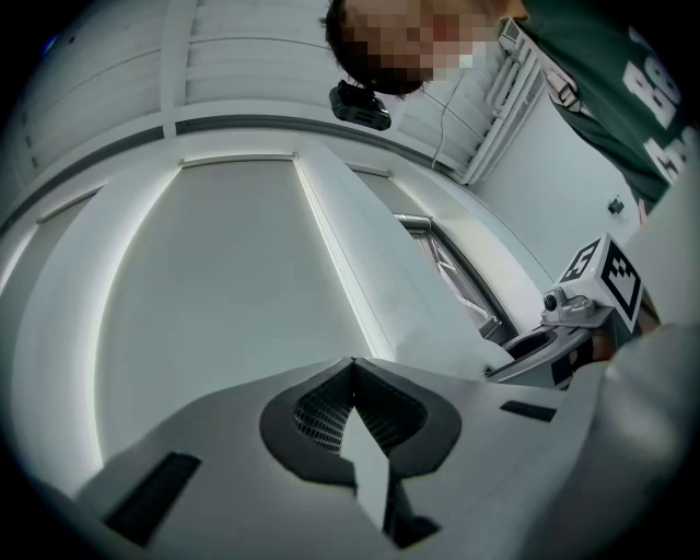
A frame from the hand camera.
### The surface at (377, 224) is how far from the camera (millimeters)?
373 millimeters

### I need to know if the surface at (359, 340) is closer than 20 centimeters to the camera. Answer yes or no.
no

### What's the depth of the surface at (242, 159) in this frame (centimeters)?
82.2 centimeters

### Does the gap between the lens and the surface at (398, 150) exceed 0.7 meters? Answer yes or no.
yes

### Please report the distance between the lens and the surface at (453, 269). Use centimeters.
96.3 centimeters

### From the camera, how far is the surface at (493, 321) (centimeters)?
71.2 centimeters

